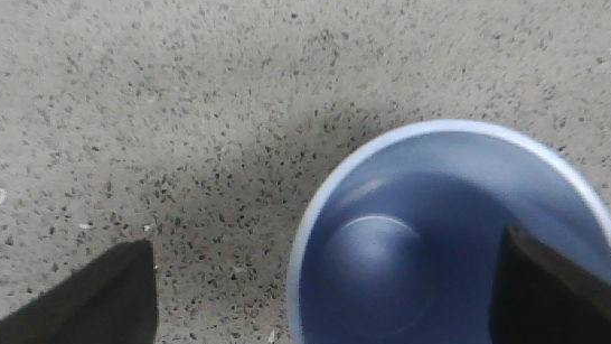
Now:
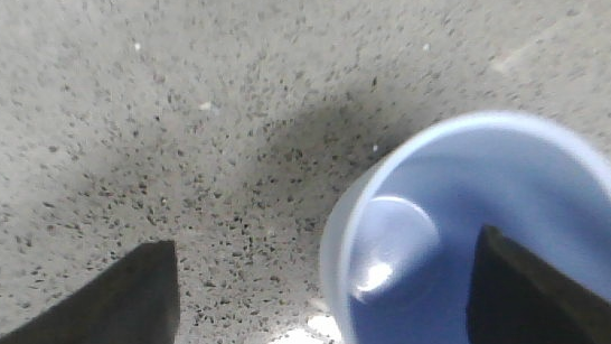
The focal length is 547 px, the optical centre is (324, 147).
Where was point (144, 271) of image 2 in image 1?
on the gripper
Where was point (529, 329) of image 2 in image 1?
on the gripper
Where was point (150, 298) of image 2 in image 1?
on the gripper
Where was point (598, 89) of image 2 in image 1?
out of view
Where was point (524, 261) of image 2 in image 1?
on the gripper
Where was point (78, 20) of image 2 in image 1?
out of view
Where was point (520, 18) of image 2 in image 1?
out of view
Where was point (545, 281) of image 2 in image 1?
on the gripper
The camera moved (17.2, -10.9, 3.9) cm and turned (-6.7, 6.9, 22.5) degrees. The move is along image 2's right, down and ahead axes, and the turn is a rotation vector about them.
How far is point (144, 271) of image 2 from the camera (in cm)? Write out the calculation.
Same point in image 1: it moves with the camera, so can't triangulate
Estimated depth ≈ 9.4 cm
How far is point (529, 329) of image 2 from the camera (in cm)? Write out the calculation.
Same point in image 1: it moves with the camera, so can't triangulate
Estimated depth ≈ 8.9 cm
